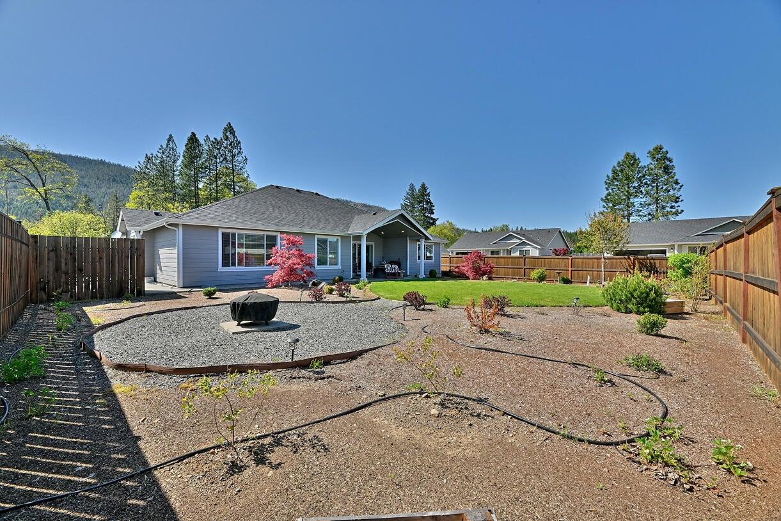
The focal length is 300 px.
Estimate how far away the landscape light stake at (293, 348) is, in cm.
350.0
